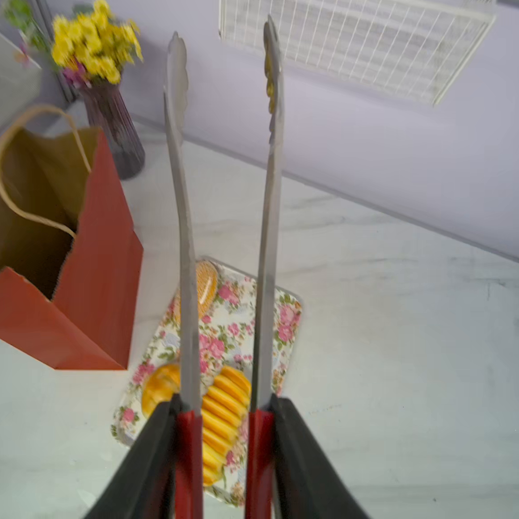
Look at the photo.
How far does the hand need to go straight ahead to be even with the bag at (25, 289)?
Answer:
About 14.8 cm along the axis.
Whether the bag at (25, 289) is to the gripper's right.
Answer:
No.
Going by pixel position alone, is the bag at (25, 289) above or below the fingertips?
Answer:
In the picture, the bag at (25, 289) is above the fingertips.
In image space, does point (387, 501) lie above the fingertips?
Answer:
No.
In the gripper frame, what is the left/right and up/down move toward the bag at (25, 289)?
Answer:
Shift 16.7 cm to the left and 5.6 cm down.
